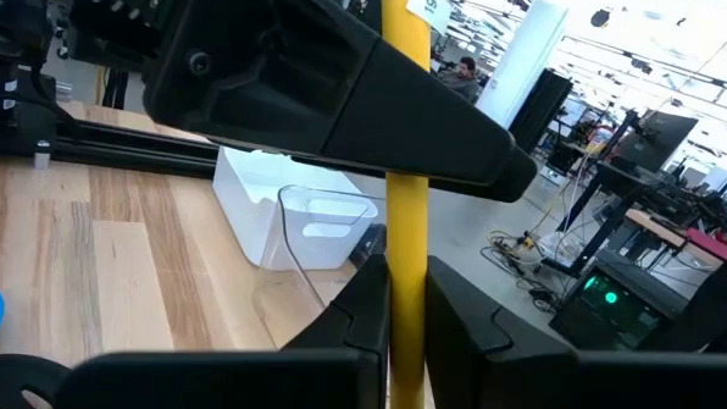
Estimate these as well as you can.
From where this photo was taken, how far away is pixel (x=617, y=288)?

Looks like 93.2 in.

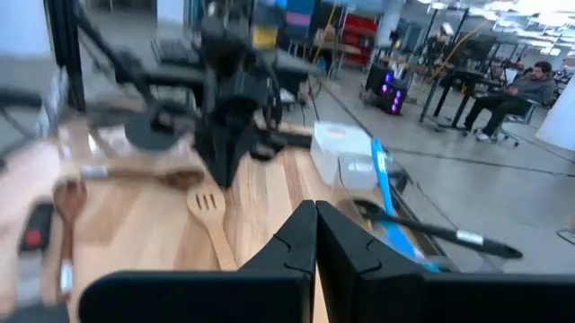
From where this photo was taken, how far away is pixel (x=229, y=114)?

Looks like 14.9 in.

